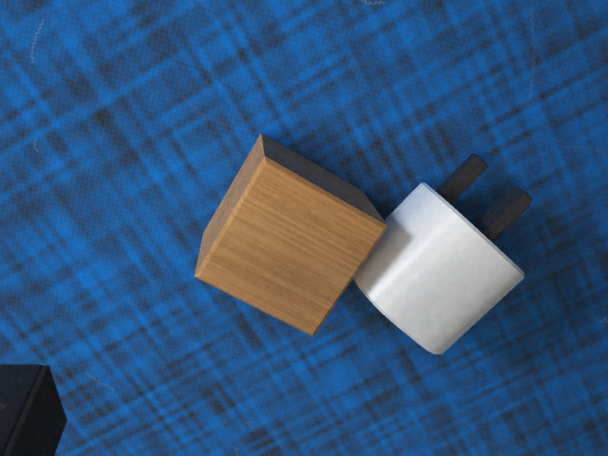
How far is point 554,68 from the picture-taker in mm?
205

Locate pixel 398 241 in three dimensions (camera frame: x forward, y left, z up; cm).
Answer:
(18.7, -3.0, -0.4)

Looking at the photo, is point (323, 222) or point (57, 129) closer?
point (323, 222)

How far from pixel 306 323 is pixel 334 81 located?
0.084 meters

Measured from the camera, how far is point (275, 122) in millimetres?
202

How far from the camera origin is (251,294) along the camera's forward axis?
6.89 inches

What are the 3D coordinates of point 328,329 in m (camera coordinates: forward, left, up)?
(0.230, -0.010, -0.041)

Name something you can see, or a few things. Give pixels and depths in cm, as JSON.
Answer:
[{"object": "plug", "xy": [442, 261], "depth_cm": 18.0}, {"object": "block", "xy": [288, 237], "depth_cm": 17.0}]

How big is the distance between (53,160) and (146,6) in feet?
0.206

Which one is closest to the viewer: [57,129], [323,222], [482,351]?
[323,222]

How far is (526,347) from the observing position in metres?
0.242

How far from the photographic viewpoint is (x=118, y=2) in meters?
0.184

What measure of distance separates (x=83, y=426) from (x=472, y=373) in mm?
165

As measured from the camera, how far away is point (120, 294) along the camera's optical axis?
0.217 metres

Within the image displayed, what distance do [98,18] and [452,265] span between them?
5.49 inches

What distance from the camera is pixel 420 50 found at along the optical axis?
19.9cm

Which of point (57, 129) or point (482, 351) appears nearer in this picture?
point (57, 129)

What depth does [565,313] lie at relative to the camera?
238 mm
